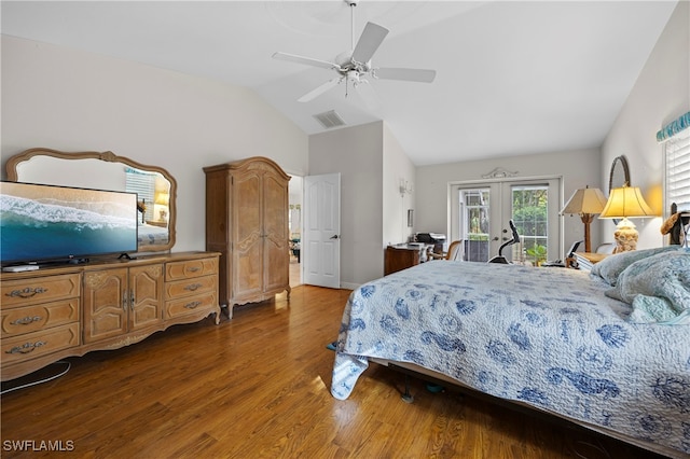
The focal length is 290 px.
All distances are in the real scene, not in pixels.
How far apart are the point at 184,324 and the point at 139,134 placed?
6.77 feet

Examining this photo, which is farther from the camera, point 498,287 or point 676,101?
point 676,101

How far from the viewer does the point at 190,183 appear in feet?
11.4

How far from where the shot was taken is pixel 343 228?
486cm

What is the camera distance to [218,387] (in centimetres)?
198

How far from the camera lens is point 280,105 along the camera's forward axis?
174 inches

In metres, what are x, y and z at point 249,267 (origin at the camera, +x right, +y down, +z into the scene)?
(-1.16, 0.47, 3.56)

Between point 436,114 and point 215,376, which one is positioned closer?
point 215,376

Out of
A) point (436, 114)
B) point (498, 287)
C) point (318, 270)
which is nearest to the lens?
point (498, 287)

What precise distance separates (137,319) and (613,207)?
4280mm

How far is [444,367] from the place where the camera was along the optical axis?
157 cm

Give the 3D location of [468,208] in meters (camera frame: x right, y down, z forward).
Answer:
(2.36, -0.40, 5.59)

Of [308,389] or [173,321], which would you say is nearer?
[308,389]

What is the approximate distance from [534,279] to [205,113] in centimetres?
385

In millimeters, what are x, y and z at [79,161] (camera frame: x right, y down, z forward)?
(-2369, -610, 2607)

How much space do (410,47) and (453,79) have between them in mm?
715

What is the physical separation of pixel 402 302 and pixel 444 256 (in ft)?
10.6

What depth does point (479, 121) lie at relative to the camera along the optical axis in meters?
4.14

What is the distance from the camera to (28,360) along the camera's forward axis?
1913 mm

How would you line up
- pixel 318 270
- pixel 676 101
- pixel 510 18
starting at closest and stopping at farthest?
pixel 676 101
pixel 510 18
pixel 318 270

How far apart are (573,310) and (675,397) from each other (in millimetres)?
404

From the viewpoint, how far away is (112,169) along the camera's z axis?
2.81 m

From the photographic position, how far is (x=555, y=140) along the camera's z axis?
444 cm
